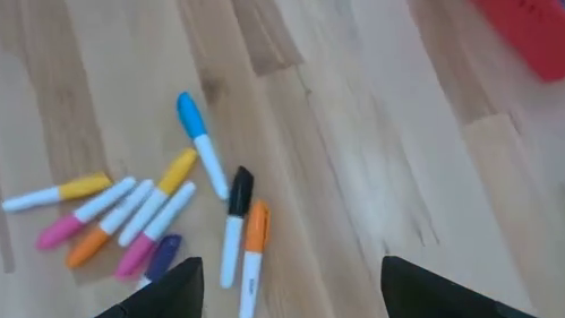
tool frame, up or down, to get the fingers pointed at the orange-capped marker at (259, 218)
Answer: down
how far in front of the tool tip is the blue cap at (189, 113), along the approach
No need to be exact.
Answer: around 19 cm
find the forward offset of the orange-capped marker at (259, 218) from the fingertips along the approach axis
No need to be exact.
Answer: around 15 cm
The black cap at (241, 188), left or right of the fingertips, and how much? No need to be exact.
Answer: left: 2 cm
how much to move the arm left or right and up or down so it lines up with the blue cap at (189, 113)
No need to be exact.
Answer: left: 6 cm, up: 2 cm
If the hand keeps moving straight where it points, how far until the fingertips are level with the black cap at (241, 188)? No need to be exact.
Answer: around 16 cm
